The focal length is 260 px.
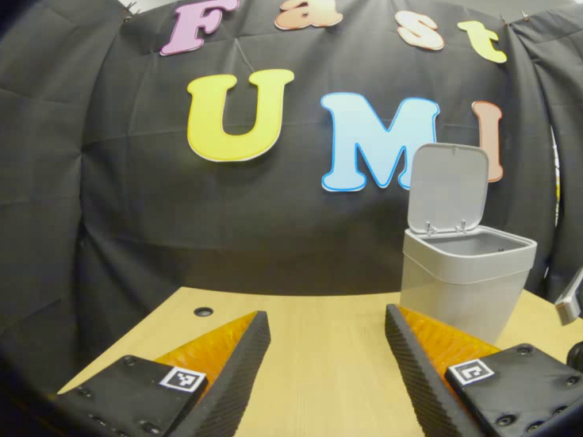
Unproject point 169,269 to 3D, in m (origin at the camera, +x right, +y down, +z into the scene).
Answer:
(-0.449, 0.215, 0.839)

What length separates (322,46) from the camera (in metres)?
0.68

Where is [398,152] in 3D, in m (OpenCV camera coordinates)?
(0.328, -0.229, 0.706)

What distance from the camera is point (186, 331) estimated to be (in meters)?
0.58

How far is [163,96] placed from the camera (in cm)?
74.6

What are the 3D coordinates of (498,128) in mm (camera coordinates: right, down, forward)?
(770, -373, 659)

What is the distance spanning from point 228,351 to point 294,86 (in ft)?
2.68

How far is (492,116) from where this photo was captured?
65.3cm

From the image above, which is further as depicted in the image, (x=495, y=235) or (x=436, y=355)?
(x=495, y=235)

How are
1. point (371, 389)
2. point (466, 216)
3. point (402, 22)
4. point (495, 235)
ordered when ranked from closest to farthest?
point (371, 389) < point (495, 235) < point (466, 216) < point (402, 22)

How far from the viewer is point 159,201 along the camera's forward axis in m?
0.80

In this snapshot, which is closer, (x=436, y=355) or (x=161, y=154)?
(x=436, y=355)

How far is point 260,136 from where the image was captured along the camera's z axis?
738 mm

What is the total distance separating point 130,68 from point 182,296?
3.475ft

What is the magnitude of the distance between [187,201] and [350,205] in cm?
52.4

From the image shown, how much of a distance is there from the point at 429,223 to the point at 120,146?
3.506 ft

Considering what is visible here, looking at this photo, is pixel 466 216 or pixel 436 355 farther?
pixel 466 216

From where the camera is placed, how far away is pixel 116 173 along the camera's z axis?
0.80 meters

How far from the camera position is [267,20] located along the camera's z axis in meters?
0.67

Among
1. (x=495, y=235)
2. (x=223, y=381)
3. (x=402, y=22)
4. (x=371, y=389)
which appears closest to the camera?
(x=223, y=381)

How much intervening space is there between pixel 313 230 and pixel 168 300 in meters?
0.56

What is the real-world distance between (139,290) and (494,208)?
1.43 metres

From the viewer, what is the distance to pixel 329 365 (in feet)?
1.48
